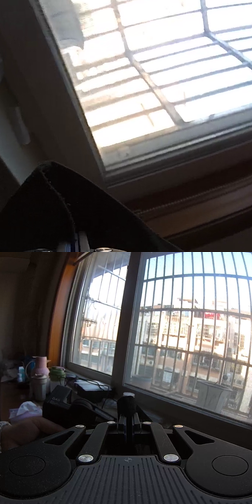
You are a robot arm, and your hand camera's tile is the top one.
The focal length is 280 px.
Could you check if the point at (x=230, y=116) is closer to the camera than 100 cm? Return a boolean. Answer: True
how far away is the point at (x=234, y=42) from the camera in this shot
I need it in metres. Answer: 0.529
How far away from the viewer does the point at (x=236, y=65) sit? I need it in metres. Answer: 0.553
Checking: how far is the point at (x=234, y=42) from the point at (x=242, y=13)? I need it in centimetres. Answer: 6.7
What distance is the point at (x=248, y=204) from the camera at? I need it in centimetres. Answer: 48.5
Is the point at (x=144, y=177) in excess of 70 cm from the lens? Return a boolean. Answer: False
